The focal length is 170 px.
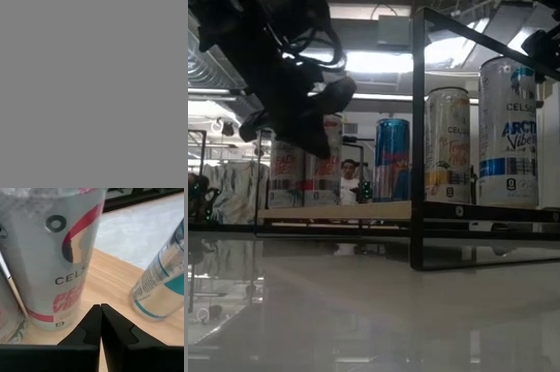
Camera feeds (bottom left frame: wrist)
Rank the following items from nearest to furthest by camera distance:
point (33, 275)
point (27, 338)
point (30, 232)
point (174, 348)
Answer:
point (174, 348) < point (30, 232) < point (33, 275) < point (27, 338)

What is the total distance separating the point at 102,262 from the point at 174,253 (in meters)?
0.119

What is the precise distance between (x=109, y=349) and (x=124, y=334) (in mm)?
19

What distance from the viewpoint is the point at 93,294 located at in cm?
21.1

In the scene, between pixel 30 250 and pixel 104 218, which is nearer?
pixel 30 250

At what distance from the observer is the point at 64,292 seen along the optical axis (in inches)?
4.04

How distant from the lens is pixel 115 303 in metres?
0.208

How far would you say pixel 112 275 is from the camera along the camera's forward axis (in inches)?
9.11

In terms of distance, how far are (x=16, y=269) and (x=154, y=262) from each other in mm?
125

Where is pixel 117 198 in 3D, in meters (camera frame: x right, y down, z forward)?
(0.058, -0.192, 0.397)

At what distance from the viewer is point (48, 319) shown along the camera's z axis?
0.449ft

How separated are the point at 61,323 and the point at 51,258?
0.096 m

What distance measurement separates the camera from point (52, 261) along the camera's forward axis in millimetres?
75

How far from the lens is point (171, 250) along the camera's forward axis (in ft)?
0.447

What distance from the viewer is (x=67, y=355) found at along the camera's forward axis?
0.035m

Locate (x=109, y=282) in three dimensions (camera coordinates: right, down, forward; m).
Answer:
(0.023, 0.003, 0.224)

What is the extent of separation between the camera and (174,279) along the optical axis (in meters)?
0.140

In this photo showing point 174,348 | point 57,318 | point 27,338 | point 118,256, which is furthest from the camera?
point 118,256

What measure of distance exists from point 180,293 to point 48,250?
0.404ft

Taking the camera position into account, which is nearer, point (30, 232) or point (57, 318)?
point (30, 232)

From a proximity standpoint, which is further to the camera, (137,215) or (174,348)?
(137,215)

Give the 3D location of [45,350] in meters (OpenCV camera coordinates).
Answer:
(-0.010, 0.015, 0.034)

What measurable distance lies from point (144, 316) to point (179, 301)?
0.051 metres
